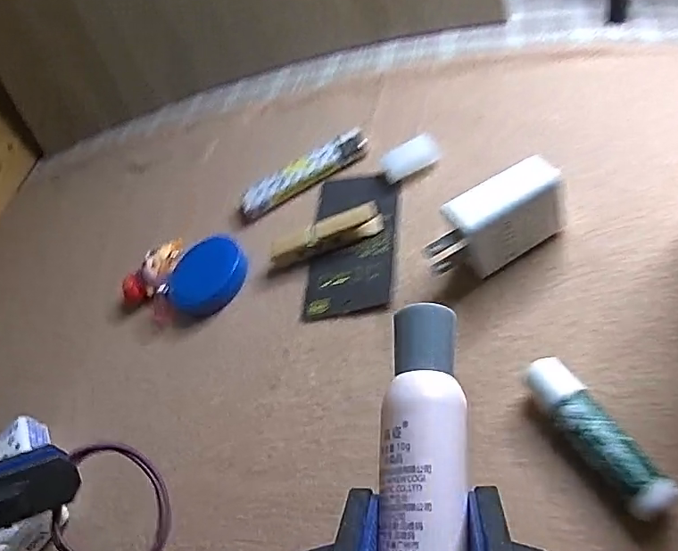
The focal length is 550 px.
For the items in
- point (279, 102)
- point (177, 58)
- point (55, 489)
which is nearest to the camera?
point (55, 489)

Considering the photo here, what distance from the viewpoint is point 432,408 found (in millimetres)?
112

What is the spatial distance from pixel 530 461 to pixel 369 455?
6.5cm

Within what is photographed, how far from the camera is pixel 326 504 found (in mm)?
210

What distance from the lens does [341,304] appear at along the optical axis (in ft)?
0.875

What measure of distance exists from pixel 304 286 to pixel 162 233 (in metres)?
0.147

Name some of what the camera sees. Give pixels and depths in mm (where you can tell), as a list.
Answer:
- hair tie (124, 511)
- pink bottle (423, 485): 103 mm
- green tube (600, 439): 165 mm
- wooden clothespin (330, 234): 283 mm

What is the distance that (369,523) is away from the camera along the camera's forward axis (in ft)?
0.325

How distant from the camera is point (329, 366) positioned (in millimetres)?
249

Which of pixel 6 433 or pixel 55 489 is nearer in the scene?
pixel 55 489

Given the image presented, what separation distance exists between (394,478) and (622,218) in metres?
0.185

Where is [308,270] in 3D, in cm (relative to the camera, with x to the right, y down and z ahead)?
(-1.6, -0.3, 29.3)

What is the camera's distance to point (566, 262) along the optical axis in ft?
0.752

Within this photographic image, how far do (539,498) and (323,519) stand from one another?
87 millimetres

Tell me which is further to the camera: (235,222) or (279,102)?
(279,102)

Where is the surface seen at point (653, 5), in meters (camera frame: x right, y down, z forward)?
(0.225, -0.218, 0.335)

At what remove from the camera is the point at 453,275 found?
0.251 m

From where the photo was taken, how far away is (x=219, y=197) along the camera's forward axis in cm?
37.1
